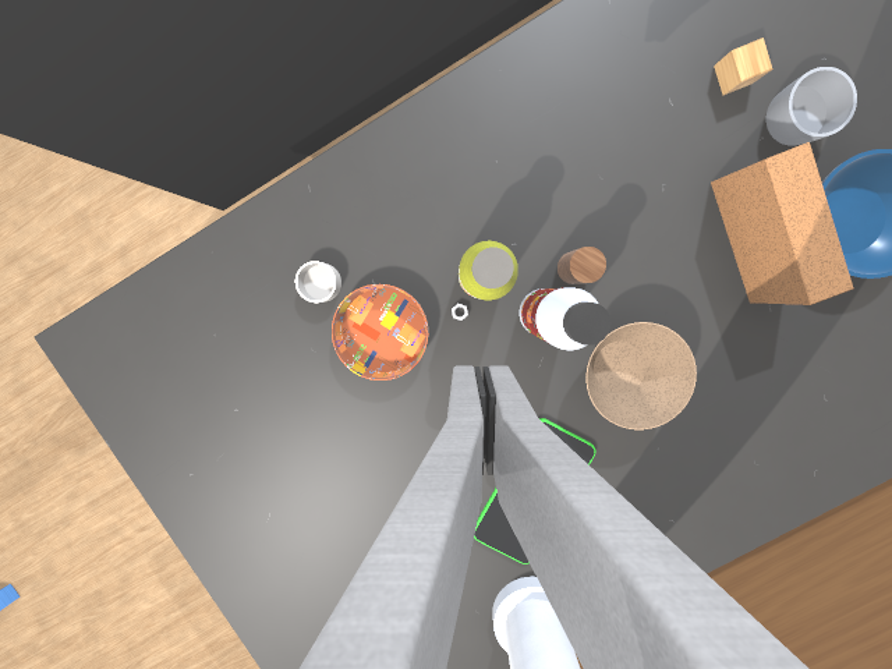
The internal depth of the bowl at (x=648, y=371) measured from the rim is 0.05 metres.
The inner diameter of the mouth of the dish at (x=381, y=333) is 0.10 metres.
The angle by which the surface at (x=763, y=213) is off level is 90°.
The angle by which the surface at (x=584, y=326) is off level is 0°.
